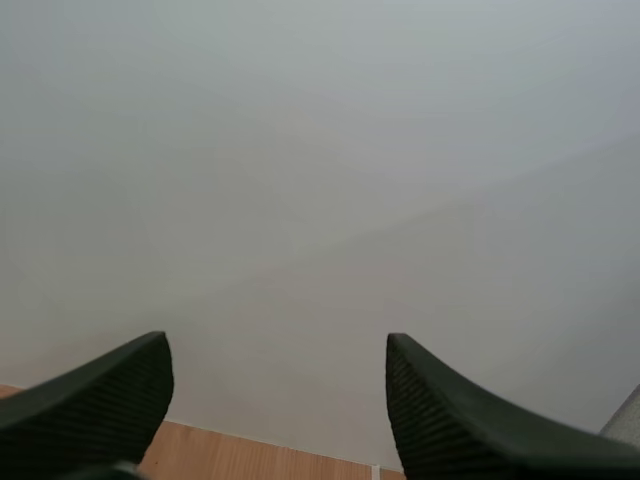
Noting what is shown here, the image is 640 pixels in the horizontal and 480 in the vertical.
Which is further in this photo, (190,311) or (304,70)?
(190,311)

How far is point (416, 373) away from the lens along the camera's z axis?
87 millimetres

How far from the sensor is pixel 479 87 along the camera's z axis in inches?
13.00

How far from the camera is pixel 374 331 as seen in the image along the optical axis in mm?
450

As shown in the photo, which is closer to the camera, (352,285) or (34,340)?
(352,285)

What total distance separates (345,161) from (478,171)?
0.12 metres

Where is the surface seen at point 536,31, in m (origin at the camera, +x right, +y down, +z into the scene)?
(0.172, -0.171, 0.310)

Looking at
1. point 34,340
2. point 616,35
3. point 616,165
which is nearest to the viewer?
point 616,35

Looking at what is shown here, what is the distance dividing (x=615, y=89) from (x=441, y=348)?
1.000ft

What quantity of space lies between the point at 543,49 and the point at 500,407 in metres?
0.34

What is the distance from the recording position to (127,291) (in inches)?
17.70

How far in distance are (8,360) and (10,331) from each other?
56mm

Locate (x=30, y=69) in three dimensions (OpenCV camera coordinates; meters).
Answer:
(-0.261, -0.155, 0.344)

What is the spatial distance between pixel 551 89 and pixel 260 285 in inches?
13.18

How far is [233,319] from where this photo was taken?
45.7cm

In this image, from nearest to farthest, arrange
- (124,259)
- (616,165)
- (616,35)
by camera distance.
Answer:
(616,35)
(616,165)
(124,259)

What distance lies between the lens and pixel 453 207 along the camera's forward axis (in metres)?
0.38

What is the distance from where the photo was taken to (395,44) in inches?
12.57

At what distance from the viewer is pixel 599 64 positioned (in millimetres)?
318

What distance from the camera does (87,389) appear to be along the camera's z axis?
0.250ft

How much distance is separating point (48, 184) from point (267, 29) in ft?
0.89

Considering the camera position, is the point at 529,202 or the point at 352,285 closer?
the point at 529,202

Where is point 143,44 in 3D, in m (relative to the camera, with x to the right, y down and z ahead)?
(-0.153, -0.170, 0.329)
